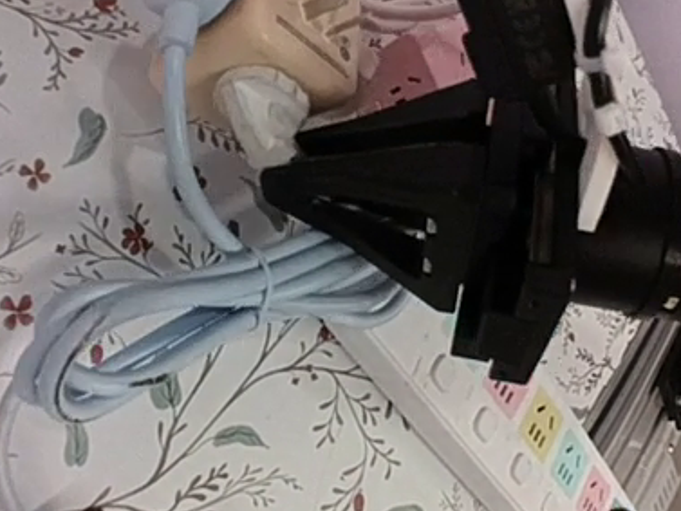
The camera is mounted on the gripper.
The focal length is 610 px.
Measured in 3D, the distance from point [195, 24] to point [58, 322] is 103mm.
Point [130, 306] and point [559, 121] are 140mm apart.
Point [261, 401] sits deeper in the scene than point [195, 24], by 91mm.
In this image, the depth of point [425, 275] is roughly 200mm.
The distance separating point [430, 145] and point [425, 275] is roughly 43mm.
